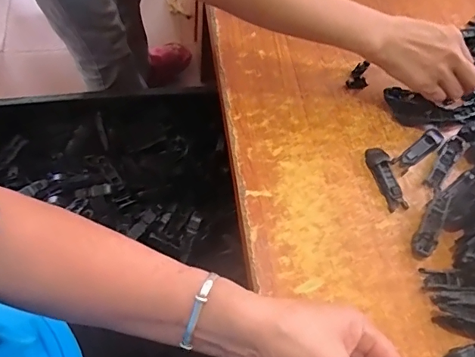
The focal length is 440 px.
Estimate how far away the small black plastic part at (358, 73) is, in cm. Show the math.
Edges: (361, 62), (361, 89)
True size ≈ 3.3 cm
Apparent size = 89 − 62 = 27 px
Distance = focal length × true size ÷ apparent size = 440 × 3.3 ÷ 27 = 53.8 cm
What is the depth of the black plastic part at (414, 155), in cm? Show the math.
Edges: (396, 171), (441, 132)
True size ≈ 6.4 cm
Apparent size = √((441 − 396)² + (171 − 132)²) = 60 px
Distance = focal length × true size ÷ apparent size = 440 × 6.4 ÷ 60 = 46.9 cm
